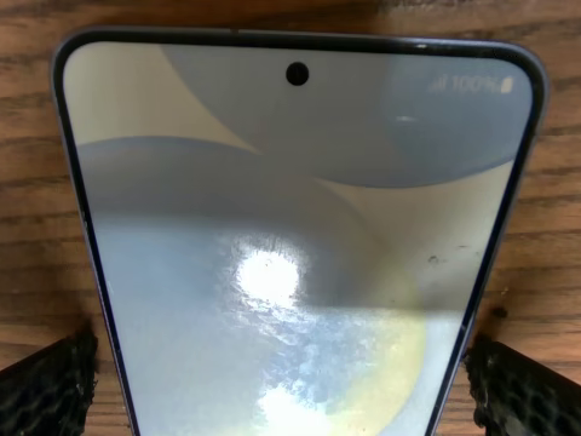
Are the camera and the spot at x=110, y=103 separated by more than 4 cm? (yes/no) Yes
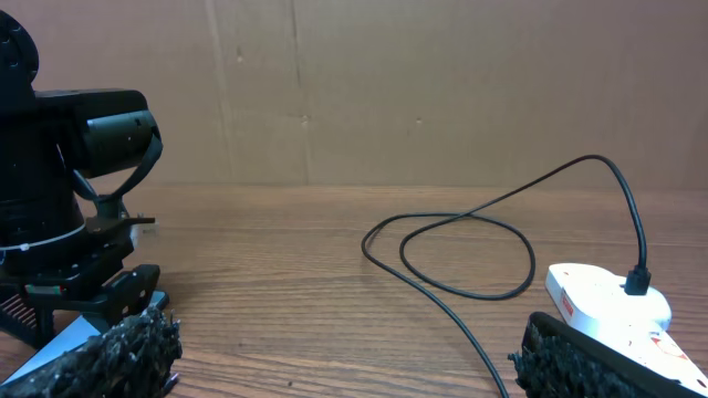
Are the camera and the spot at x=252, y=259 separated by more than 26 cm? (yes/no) Yes
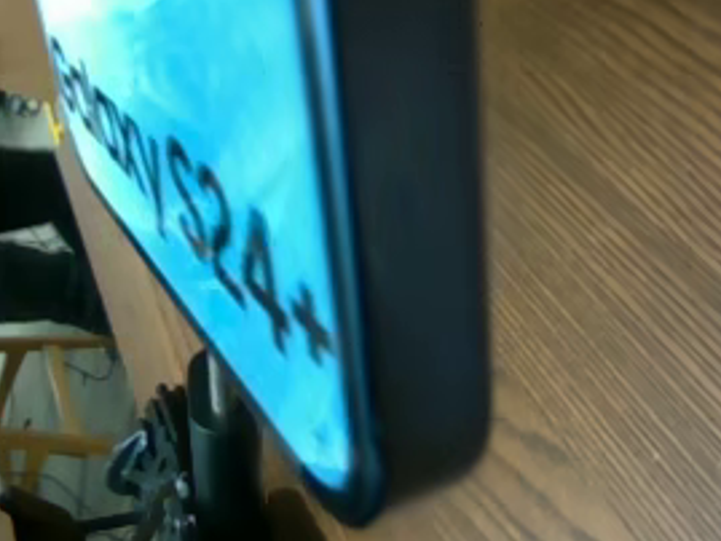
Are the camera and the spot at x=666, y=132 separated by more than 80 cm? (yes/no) No
